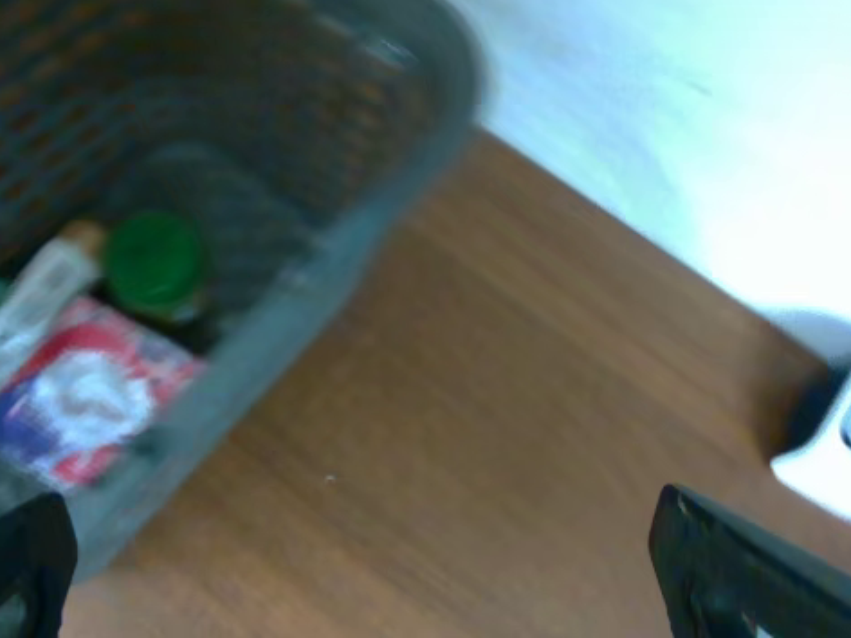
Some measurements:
> Compared with the jaws, is the basket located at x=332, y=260 on the left or the right?
left
> In which direction and by how much should the end effector translate sideways to align with the green-capped bottle? (Unit: cm)
left: 15.4 cm
> how much further forward from the gripper tips to the basket
(Unit: cm)
~16.3 cm
> How far in front of the tool tip does the green-capped bottle sit along the gripper's pointing direction, ignoring sideways offset? (Unit: cm)
~32.5 cm
